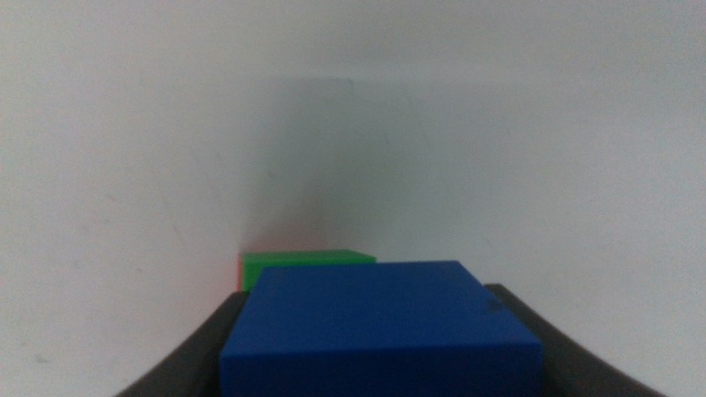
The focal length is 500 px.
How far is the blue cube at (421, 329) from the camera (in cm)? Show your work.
Real size ≈ 5.7 cm
Edge pixels: (233, 329), (526, 329)
Size in the image = 526 − 233 = 293 px
Distance = focal length × real size / size in the image = 500 × 5.7 / 293 = 9.7 cm
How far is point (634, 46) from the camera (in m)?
0.354
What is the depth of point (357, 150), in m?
0.300
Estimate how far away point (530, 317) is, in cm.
9.9
